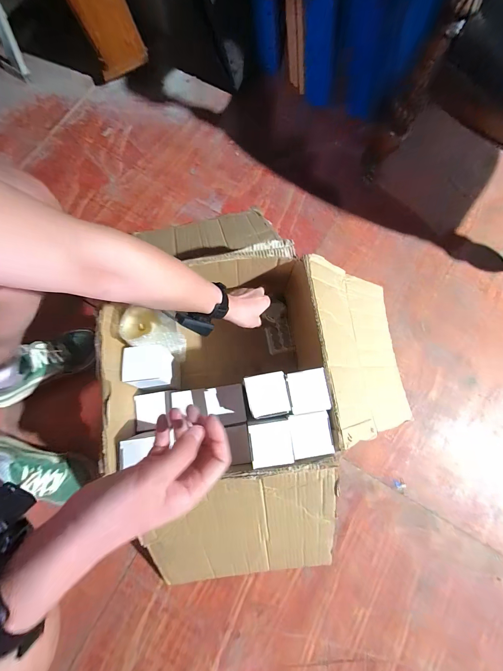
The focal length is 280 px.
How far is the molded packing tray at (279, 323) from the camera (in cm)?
73.6
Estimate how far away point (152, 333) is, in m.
0.590
